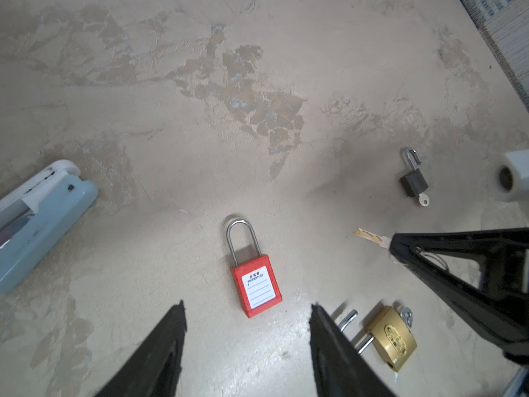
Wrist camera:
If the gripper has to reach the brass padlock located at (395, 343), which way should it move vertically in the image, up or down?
down
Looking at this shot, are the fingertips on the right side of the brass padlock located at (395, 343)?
no
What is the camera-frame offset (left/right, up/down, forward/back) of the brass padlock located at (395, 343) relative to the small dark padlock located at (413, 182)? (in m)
left 0.064 meters, then down 0.168 meters, then back 0.060 meters
